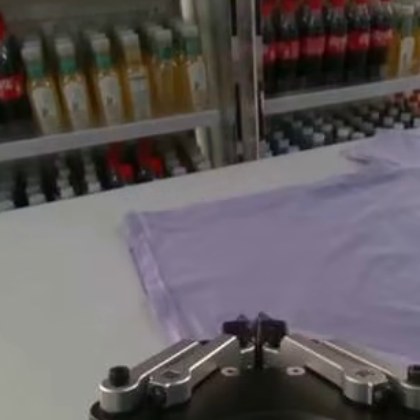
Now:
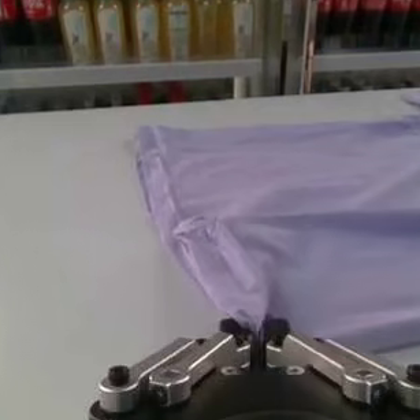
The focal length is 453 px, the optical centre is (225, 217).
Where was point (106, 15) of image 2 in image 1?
[71, 88]
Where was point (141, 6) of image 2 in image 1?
[103, 75]
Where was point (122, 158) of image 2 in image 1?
[112, 246]
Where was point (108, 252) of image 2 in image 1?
[117, 340]
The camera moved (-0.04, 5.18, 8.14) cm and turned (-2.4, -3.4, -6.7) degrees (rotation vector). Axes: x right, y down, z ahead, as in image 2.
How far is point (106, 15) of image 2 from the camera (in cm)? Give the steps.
Same point in image 1: (71, 88)
Lens distortion: small
With the camera's turn undone = (71, 88) rotated by (2.4, 3.4, 6.7) degrees = (116, 54)
Parallax in y = 54 - 15 = 39 px
Pixels from centre = 54 - 217 = -163 px
Depth = (focal length * move down - pixels from centre * move ahead) / parallax = (453 * 5.18 - (-163) * 8.14) / 39 = (2346.54 - (-1326.82)) / 39 = 3673.36 / 39 = 94.2 cm
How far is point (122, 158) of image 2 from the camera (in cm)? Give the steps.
Same point in image 1: (112, 246)
Lens distortion: small
With the camera's turn undone = (112, 246) rotated by (2.4, 3.4, 6.7) degrees = (139, 215)
Parallax in y = 215 - 158 = 57 px
Pixels from centre = 215 - 217 = -2 px
Depth = (focal length * move down - pixels from centre * move ahead) / parallax = (453 * 5.18 - (-2) * 8.14) / 57 = (2346.54 - (-16.28)) / 57 = 2362.82 / 57 = 41.5 cm
